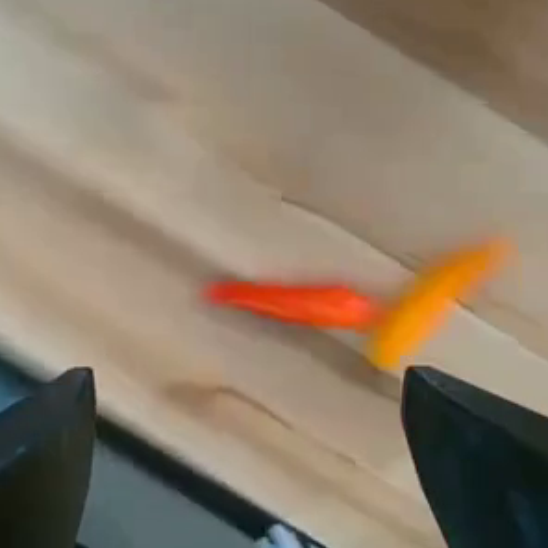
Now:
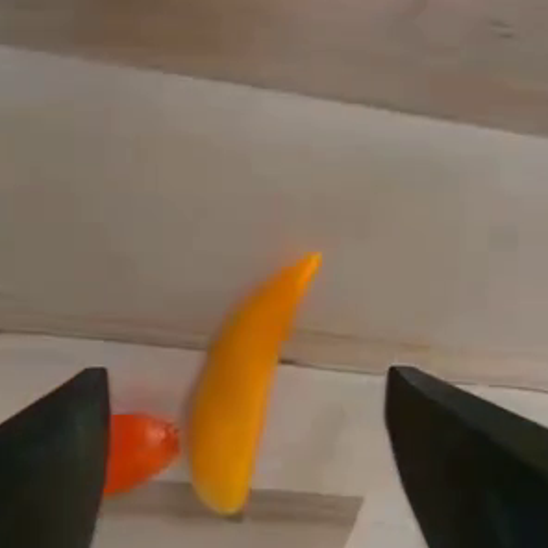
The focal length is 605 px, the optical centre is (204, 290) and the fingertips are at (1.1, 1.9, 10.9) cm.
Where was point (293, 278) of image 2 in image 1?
[487, 253]
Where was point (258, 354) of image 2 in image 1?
[445, 290]
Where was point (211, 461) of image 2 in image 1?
[390, 339]
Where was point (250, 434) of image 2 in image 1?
[417, 335]
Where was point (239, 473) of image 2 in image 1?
[400, 352]
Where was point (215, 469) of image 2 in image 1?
[391, 345]
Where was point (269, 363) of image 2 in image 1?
[452, 296]
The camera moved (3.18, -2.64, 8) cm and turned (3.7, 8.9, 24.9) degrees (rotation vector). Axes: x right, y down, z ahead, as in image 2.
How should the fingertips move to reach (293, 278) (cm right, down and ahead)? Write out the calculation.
In image 1: (487, 253)
Lens distortion: small
Without the rotation = (487, 253) rotated by (-3.7, -8.9, -24.9) degrees = (350, 203)
Shift in y = 203 - 278 = -75 px
Pixels from centre = 203 - 290 = -87 px
Depth = (focal length × move down - pixels from centre × move ahead) / shift = (605 × (-2.64) - (-87) × 8) / (-75) = (-1597.2 - (-696)) / (-75) = -901.2 / (-75) = 12.0 cm
Right of the camera = (x - centre x) × depth / focal length = (293 - 204) × 12.0 / 605 = 1.8 cm
Down from the camera = (y - centre y) × depth / focal length = (278 - 290) × 12.0 / 605 = -0.2 cm
Offset = (right, down, depth) - fingertips = (1.8, -0.2, 12.0) - (1.1, 1.9, 10.9) = (0.7, -2.1, 1.1) cm
Would closing now pinch that exact spot? no
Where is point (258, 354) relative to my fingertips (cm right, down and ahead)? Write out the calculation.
In image 1: (445, 290)
Lens distortion: small
Without the rotation = (445, 290) rotated by (-3.7, -8.9, -24.9) degrees = (331, 250)
Shift in y = 250 - 354 = -104 px
Pixels from centre = 250 - 290 = -40 px
Depth = (focal length × move down - pixels from centre × move ahead) / shift = (605 × (-2.64) - (-40) × 8) / (-104) = (-1597.2 - (-320)) / (-104) = -1277.2 / (-104) = 12.3 cm
Right of the camera = (x - centre x) × depth / focal length = (258 - 204) × 12.3 / 605 = 1.1 cm
Down from the camera = (y - centre y) × depth / focal length = (354 - 290) × 12.3 / 605 = 1.3 cm
Offset = (right, down, depth) - fingertips = (1.1, 1.3, 12.3) - (1.1, 1.9, 10.9) = (0.0, -0.6, 1.4) cm
Would closing now pinch that exact spot? maybe
